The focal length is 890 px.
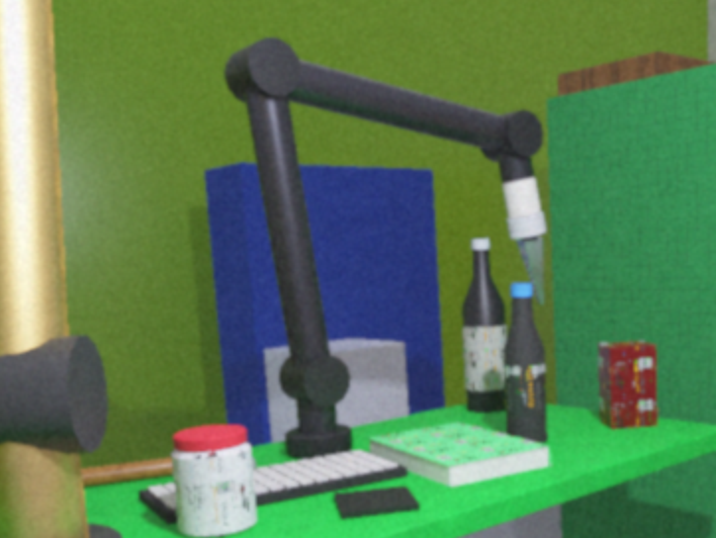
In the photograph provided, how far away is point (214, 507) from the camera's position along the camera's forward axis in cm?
91.9

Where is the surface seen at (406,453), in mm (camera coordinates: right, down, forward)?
(63, 244, 1154)

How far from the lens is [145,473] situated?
47.38 inches

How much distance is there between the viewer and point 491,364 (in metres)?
1.526

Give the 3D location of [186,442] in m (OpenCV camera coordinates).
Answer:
(-0.172, 0.179, 0.925)

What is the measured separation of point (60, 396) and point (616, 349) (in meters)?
0.825

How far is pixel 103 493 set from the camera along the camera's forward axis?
1.160 metres

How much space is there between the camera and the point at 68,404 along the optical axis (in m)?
0.782

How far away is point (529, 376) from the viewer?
124.6cm

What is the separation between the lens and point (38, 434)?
79.1 centimetres

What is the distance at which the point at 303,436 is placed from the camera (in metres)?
1.263

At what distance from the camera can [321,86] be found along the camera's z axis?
1289mm

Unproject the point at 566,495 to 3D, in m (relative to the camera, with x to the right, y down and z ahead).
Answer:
(0.254, 0.278, 1.050)
